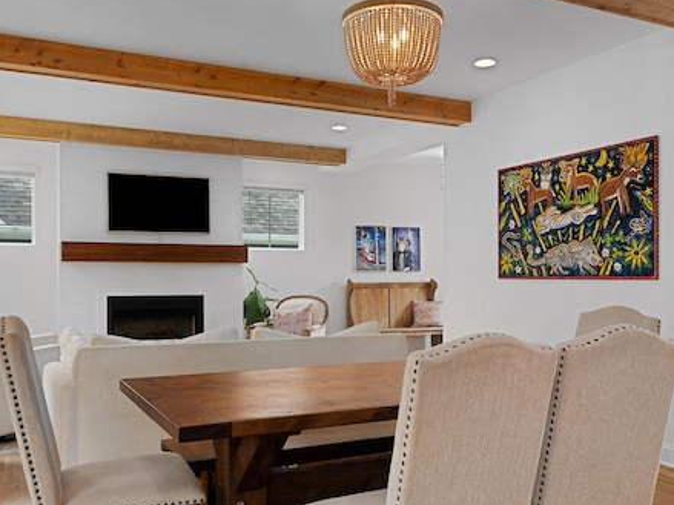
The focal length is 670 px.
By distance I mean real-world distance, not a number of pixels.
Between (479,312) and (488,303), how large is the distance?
0.14 m

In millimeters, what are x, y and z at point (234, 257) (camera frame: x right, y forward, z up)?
(-1137, 7445, -53)

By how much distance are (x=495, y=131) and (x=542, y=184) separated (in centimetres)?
73

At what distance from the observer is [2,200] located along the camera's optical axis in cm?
703

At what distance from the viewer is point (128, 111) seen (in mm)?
6040

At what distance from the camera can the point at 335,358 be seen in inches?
150

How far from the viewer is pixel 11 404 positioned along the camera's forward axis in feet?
6.05

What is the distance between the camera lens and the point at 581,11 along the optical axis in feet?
12.2

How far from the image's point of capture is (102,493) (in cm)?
196

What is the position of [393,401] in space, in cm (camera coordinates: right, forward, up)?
(18, 217, -48)

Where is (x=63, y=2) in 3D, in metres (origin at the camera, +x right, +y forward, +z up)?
(-1.44, 3.60, 1.32)

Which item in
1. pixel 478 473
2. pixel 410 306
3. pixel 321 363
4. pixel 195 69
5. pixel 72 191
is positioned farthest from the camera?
pixel 410 306

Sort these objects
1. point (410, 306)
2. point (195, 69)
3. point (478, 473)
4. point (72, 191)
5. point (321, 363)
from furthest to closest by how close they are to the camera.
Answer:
1. point (410, 306)
2. point (72, 191)
3. point (195, 69)
4. point (321, 363)
5. point (478, 473)

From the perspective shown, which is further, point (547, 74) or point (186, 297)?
point (186, 297)

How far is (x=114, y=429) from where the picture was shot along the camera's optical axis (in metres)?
3.30

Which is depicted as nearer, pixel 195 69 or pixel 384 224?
pixel 195 69

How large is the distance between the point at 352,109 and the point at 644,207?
2.26m

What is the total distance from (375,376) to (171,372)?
3.91ft

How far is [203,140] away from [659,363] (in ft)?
19.4

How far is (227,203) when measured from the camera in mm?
7545

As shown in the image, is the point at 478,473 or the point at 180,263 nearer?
the point at 478,473

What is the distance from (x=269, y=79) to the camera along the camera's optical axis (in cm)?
488

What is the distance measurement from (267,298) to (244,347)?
15.3 ft
